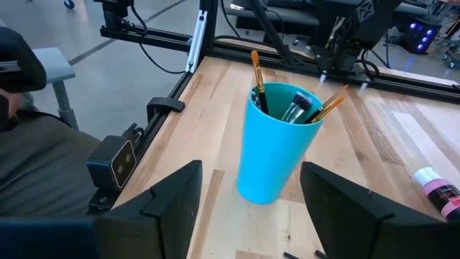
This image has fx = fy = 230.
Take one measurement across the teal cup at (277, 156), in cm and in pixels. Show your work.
Actual size ≈ 14.0 cm
Edge pixels: (270, 202), (289, 84)
Apparent size = √((289 − 270)² + (202 − 84)²) = 120 px
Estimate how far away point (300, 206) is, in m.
0.29
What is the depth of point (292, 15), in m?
0.83
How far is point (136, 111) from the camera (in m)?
1.73
